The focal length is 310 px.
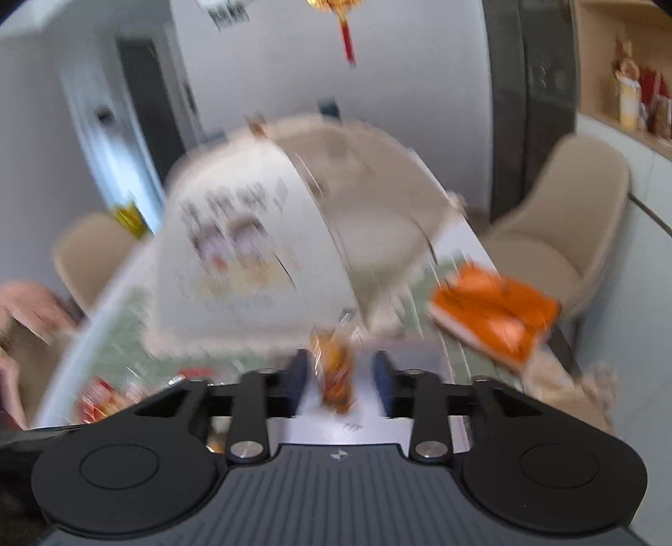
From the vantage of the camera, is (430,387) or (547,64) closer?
(430,387)

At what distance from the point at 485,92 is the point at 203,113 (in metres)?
1.727

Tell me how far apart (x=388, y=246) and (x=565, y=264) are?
2.777 ft

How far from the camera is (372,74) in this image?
4.860ft

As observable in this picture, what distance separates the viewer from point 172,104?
309.1cm

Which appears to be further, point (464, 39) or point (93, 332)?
point (464, 39)

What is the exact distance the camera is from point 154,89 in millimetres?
2682

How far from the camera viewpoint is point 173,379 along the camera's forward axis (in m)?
0.409

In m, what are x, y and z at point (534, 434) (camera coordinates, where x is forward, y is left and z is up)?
(0.054, -0.043, -0.033)

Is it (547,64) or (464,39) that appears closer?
(547,64)

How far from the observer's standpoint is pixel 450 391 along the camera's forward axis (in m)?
0.087

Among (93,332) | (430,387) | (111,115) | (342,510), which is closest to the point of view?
(342,510)

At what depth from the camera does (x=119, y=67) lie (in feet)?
6.602

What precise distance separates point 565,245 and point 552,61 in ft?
2.602

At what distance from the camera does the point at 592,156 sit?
706 millimetres

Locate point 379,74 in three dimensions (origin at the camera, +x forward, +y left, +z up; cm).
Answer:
(148.4, -23.7, 118.4)

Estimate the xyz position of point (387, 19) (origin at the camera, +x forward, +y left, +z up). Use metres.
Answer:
(1.257, -0.272, 1.459)

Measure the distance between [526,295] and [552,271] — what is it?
0.810 meters

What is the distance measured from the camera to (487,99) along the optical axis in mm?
1508

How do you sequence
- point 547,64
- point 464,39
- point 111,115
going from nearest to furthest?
point 547,64, point 464,39, point 111,115

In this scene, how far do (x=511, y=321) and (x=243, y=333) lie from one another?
1.190ft

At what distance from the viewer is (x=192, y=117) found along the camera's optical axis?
11.215 feet

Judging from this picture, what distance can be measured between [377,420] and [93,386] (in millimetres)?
466
